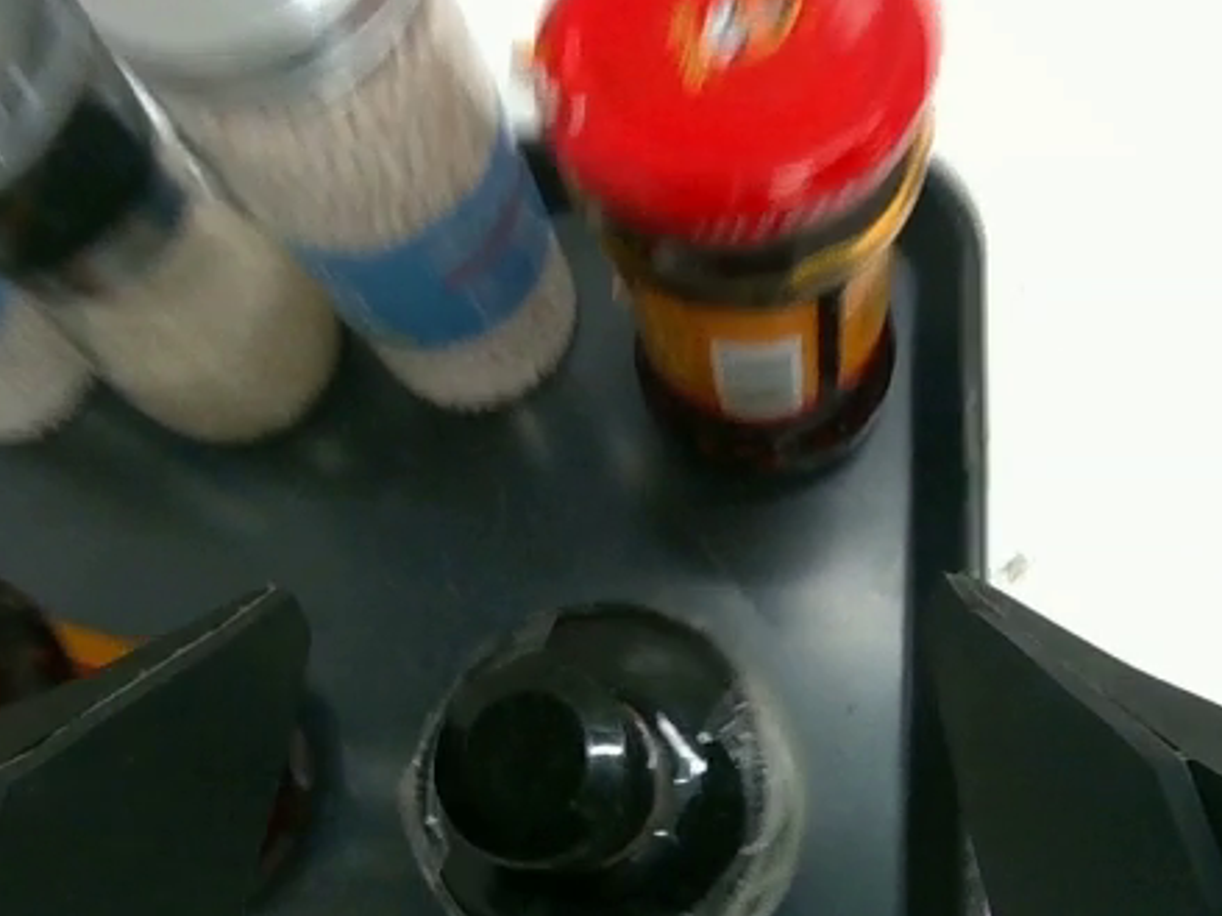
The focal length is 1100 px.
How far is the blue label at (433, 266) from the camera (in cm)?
25.7
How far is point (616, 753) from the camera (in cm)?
14.2
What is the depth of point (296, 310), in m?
0.29
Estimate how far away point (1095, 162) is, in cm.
30.9
